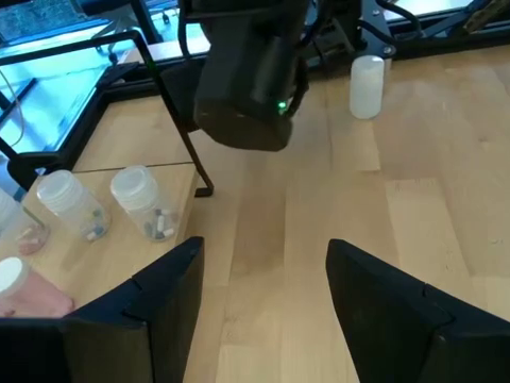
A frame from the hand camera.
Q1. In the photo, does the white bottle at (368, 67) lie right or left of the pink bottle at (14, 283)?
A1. right

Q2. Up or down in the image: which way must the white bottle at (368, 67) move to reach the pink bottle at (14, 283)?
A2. down

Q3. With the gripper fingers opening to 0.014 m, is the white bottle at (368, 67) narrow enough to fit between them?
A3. no

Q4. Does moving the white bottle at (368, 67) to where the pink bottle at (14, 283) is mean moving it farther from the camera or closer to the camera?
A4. closer

